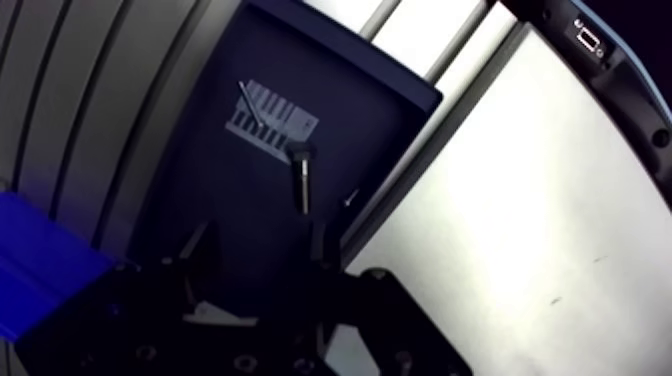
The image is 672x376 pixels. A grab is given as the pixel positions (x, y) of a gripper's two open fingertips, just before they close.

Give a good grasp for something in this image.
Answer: [[298, 126], [302, 171]]

